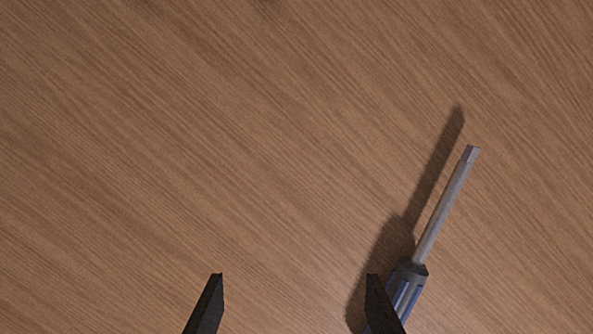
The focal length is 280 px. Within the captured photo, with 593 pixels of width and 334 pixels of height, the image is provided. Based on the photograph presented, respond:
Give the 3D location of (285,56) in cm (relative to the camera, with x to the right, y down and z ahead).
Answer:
(-0.6, -6.3, 15.9)

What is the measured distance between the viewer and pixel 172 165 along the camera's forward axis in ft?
0.570

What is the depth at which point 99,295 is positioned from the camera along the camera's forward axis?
195 mm

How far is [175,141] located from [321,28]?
0.108 meters

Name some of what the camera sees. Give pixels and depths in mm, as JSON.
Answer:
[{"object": "screwdriver", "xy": [413, 267], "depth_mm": 170}]

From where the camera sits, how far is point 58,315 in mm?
198

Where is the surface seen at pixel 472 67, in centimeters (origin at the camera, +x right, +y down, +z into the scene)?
(10.1, -5.7, 16.0)

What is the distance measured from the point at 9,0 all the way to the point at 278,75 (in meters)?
0.152

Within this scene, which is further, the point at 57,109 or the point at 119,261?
the point at 119,261

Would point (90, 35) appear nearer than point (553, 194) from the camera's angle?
Yes

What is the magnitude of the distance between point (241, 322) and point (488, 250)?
17.7cm

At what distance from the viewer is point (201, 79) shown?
16.2 cm

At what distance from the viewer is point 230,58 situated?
0.160 metres

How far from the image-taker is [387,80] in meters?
0.162

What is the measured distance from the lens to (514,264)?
0.189 meters

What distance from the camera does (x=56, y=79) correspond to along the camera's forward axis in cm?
16.2

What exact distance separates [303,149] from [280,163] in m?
0.017
